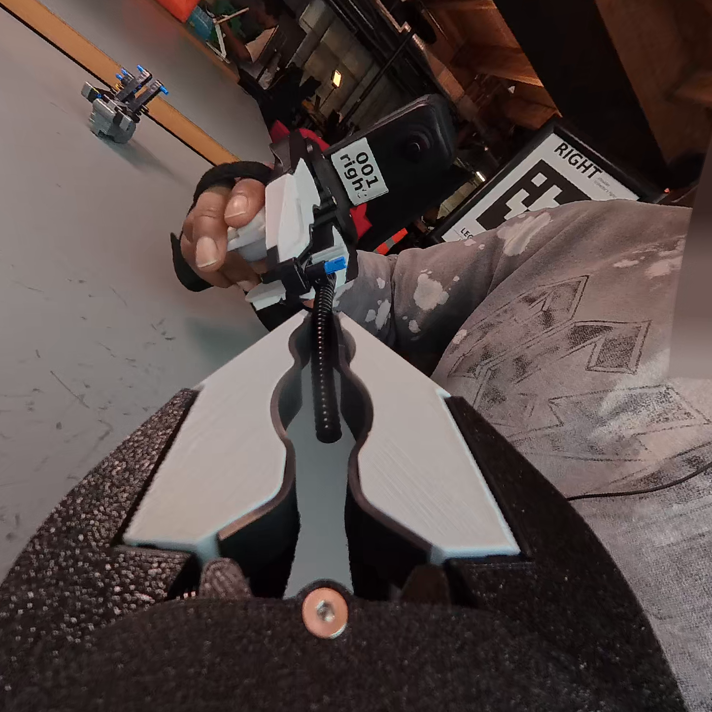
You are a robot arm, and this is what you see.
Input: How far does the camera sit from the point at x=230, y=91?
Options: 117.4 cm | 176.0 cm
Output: 117.4 cm
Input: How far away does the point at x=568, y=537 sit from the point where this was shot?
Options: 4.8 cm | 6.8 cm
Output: 6.8 cm
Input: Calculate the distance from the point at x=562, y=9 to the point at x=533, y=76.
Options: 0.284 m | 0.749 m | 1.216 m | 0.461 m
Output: 1.216 m
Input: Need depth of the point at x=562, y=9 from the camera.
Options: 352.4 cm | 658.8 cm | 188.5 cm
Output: 352.4 cm
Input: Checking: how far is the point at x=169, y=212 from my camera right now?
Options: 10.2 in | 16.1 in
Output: 16.1 in
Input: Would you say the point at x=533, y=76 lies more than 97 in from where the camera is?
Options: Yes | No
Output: Yes
